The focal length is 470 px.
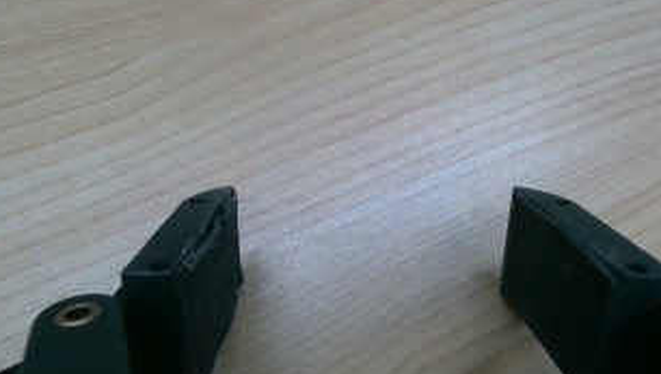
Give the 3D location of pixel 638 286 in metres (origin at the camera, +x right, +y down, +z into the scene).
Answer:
(0.041, 0.013, 0.063)

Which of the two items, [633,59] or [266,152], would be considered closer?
[266,152]

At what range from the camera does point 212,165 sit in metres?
0.12

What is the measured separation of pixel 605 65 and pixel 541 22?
0.97 inches

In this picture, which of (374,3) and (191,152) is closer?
(191,152)

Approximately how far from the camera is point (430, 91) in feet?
0.45

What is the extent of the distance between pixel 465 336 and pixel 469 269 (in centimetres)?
1.6

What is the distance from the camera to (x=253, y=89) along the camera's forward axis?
0.14 meters

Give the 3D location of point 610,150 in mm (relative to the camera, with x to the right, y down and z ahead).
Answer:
(75, -10, 127)

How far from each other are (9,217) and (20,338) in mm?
32

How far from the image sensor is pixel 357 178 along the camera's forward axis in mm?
121

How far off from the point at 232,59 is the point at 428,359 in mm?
100

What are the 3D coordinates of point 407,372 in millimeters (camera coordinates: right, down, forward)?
(16, 39, 96)

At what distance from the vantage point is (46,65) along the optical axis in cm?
13.9

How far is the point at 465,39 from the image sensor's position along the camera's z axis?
0.15 m

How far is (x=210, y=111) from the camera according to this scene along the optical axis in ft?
0.43

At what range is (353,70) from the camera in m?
0.14

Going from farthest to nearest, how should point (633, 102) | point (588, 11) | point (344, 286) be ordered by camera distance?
point (588, 11), point (633, 102), point (344, 286)

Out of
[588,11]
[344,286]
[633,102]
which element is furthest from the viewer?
[588,11]

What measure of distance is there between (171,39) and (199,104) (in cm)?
2.9

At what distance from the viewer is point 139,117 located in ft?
0.42

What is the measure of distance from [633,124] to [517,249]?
0.240 feet
